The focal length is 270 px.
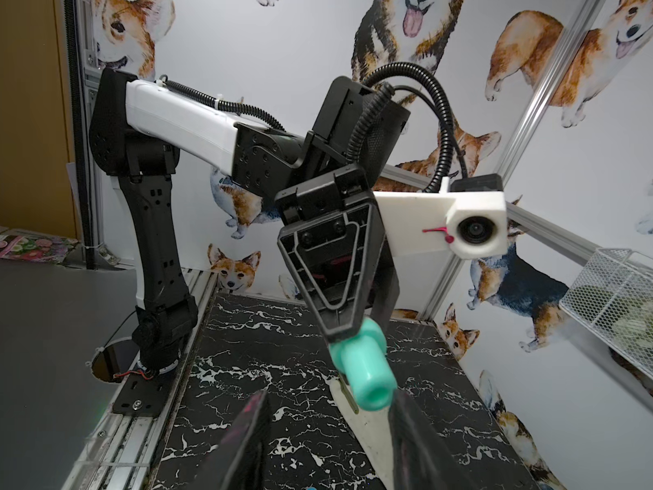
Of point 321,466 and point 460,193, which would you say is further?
point 321,466

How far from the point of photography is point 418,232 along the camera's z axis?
0.18 metres

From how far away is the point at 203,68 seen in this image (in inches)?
22.89

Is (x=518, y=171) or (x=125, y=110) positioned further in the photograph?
(x=518, y=171)

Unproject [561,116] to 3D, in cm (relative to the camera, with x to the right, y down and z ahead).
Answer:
(54.4, -27.6, 62.2)

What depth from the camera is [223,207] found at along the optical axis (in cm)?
72.2

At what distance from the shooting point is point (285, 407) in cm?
52.9

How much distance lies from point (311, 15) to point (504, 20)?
0.42m

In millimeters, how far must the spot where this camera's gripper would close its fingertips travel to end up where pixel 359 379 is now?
19

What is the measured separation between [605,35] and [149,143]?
88.5cm

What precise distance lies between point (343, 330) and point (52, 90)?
83.5 centimetres

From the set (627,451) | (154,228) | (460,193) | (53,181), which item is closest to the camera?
(460,193)

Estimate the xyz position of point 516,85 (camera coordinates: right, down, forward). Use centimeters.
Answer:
(45.8, -35.8, 65.3)

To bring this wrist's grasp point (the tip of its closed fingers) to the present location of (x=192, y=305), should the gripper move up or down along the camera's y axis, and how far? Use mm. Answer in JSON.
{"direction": "down", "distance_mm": 52}

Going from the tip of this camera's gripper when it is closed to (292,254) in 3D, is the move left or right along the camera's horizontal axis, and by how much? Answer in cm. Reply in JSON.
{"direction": "left", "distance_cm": 2.3}

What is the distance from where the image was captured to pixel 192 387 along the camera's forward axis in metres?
0.51

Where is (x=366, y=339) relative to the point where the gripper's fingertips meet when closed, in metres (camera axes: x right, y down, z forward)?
(0.016, -0.012, 0.028)

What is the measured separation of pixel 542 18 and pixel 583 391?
0.73 metres

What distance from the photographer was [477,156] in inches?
28.31

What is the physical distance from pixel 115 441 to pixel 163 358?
4.77 inches

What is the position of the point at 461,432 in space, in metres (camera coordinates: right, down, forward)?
(0.302, 0.389, 0.598)

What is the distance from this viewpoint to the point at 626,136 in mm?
507

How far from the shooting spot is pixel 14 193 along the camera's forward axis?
68.0cm

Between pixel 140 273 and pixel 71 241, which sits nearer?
pixel 140 273

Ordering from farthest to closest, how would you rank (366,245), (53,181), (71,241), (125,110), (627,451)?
(71,241) → (53,181) → (627,451) → (125,110) → (366,245)

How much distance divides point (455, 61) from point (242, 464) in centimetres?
77.0

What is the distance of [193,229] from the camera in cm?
74.0
